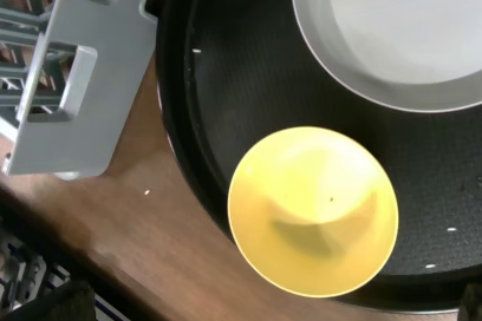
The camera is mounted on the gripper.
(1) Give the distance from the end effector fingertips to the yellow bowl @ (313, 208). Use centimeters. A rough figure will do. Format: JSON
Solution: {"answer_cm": 22}
